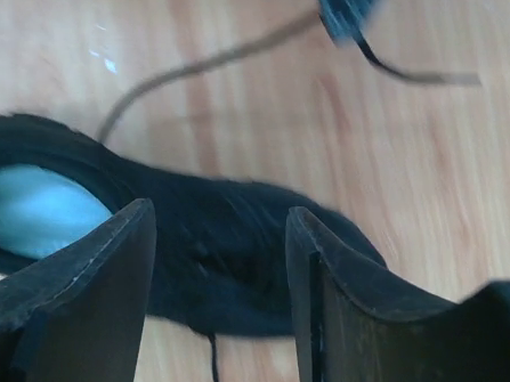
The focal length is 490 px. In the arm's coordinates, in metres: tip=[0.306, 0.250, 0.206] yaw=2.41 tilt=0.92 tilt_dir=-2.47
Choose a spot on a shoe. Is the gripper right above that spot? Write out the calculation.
Shoe: pixel (216, 226)
Spot straight below the gripper: (183, 195)
Error right in the image ≈ 0.017 m
Error up in the image ≈ -0.017 m
Image right, in the arm's axes = (cos(yaw), sin(yaw)) = (cos(2.41), sin(2.41)) = (-0.744, 0.668)
Image up, in the arm's axes = (-sin(yaw), cos(yaw)) = (-0.668, -0.744)
Move = error right × image right + error up × image up = 0.017 × (-0.744, 0.668) + (-0.017) × (-0.668, -0.744) = (-0.001, 0.024) m
New position = tip + move = (0.306, 0.250) + (-0.001, 0.024) = (0.305, 0.274) m
Distance to move = √((-0.001)² + 0.024²) = 0.024 m
Lined up (within 0.02 m)? 0.024 ≥ 0.02, so no
